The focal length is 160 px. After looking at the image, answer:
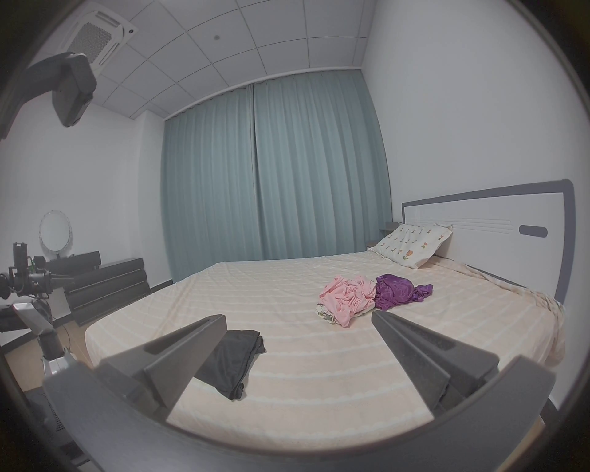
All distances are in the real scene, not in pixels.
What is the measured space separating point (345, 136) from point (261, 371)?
2185 millimetres

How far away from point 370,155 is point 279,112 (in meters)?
1.30

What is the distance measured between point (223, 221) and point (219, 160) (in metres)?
0.84

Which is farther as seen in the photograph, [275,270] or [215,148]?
[215,148]

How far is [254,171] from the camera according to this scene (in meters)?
1.88

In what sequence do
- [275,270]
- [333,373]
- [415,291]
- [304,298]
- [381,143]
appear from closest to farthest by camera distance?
[333,373] < [415,291] < [304,298] < [275,270] < [381,143]

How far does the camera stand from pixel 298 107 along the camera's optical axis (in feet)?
5.68

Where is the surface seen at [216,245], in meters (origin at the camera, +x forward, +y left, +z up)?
(2.051, 1.067, -0.121)

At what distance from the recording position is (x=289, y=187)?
1.84 meters

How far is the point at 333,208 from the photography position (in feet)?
5.92

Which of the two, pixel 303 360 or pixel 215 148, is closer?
pixel 303 360

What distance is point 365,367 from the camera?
30.6 cm

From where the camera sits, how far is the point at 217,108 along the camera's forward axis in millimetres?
1848

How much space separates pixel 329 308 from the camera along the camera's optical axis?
55.6cm

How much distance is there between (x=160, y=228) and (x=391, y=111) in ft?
11.51

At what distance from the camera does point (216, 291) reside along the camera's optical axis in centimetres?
88.4

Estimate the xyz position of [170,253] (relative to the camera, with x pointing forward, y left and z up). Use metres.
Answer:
(2.174, 2.015, -0.273)

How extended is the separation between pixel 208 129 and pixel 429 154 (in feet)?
8.81

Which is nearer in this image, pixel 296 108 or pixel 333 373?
pixel 333 373

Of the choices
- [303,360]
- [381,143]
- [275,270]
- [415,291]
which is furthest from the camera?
[381,143]

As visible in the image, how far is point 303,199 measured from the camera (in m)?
1.84

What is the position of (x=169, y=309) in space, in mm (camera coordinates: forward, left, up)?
(629, 631, -367)

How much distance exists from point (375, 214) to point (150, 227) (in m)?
3.16
